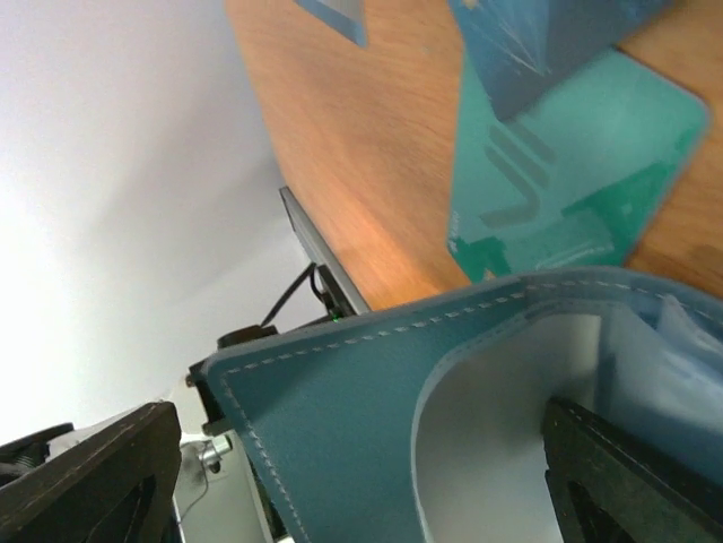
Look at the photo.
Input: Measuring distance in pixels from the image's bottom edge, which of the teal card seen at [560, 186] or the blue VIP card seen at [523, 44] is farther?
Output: the blue VIP card
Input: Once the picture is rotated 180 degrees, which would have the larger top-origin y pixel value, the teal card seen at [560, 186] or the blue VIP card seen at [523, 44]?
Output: the blue VIP card
